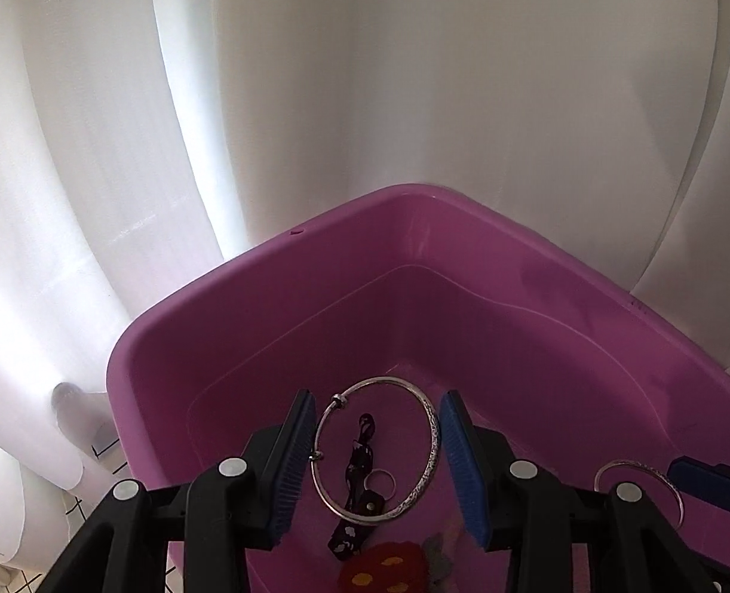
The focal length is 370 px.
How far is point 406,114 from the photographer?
0.216 m

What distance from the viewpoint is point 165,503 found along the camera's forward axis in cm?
7.0

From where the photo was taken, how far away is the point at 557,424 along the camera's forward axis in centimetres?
25.4

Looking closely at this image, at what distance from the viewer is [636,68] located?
11.1cm

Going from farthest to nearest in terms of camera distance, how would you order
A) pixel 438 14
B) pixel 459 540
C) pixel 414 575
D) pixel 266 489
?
pixel 459 540 → pixel 414 575 → pixel 438 14 → pixel 266 489

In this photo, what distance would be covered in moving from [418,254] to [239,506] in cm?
23.9

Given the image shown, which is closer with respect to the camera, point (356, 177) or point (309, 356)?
point (356, 177)

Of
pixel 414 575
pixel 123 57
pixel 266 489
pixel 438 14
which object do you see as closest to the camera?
pixel 266 489

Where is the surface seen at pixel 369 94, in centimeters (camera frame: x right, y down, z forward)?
(0.2, -12.0, 19.3)

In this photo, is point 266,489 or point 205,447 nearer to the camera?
point 266,489

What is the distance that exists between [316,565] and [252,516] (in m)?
0.220

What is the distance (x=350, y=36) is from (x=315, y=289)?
15.7cm

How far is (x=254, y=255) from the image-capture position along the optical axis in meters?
0.200

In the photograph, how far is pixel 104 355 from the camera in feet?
0.806

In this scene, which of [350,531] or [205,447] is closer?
[205,447]

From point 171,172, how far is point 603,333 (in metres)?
0.277

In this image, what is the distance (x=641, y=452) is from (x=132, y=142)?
0.377 m

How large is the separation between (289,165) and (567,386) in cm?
24.2

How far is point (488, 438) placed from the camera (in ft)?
0.292

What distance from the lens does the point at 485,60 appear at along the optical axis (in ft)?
0.569

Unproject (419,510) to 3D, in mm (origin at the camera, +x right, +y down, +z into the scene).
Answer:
(44, 176, 263)

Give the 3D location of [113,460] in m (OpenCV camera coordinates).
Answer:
(-0.258, 0.164, 0.280)

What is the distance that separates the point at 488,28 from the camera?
15.6 centimetres
